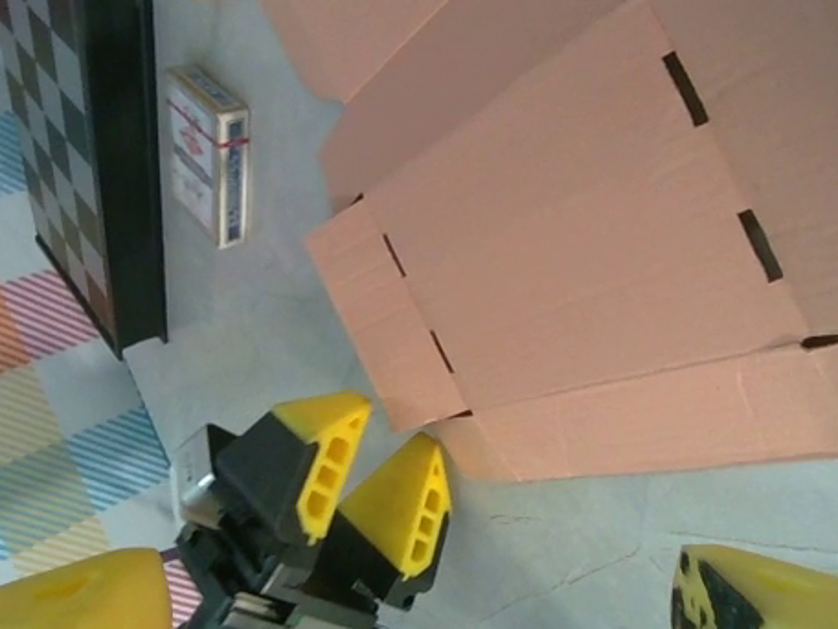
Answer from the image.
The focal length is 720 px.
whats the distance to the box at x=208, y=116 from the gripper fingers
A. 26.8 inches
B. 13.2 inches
B
